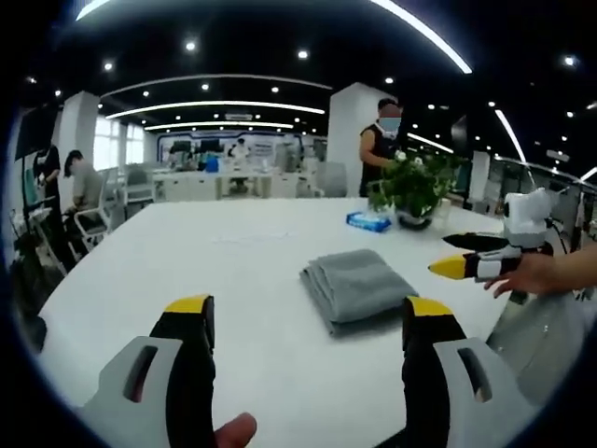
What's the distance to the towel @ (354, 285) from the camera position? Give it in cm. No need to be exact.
31

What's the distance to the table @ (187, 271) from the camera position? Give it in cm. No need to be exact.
38

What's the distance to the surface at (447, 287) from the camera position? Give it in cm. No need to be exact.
36

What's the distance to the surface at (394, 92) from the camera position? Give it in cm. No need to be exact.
344

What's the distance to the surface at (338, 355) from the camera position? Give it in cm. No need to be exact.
22

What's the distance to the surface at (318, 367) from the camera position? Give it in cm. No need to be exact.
20

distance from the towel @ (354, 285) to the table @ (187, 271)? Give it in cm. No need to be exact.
36

